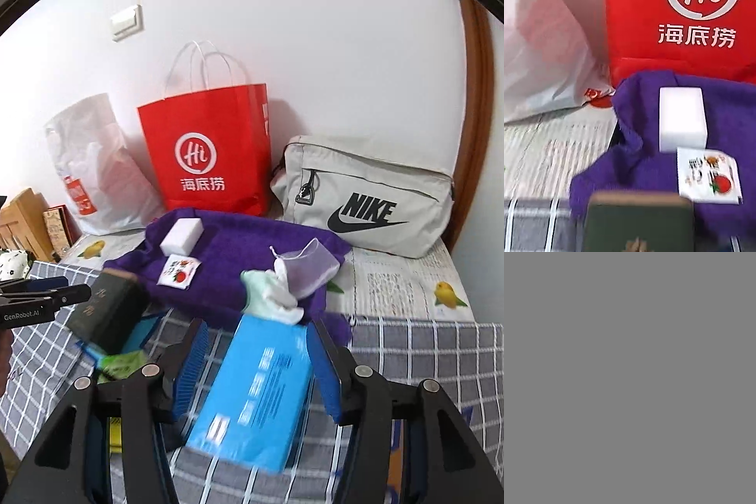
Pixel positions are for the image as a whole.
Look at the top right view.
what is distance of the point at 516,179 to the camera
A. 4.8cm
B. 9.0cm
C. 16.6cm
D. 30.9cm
D. 30.9cm
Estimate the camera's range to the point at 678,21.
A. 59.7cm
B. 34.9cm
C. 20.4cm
B. 34.9cm
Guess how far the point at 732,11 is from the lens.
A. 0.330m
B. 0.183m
A. 0.330m
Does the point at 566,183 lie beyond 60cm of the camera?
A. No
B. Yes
A. No
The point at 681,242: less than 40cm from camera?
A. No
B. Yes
B. Yes
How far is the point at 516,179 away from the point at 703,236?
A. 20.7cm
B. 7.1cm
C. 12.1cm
A. 20.7cm
